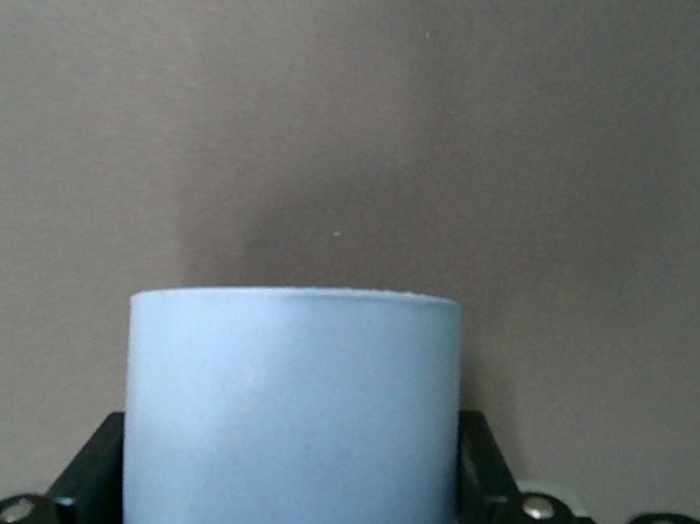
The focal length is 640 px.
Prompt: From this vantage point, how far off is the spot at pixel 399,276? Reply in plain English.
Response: I'd estimate 20.6 cm.

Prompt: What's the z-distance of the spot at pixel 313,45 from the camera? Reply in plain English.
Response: Approximately 20.7 cm.

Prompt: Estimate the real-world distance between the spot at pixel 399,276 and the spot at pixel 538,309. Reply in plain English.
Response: Around 4.5 cm.

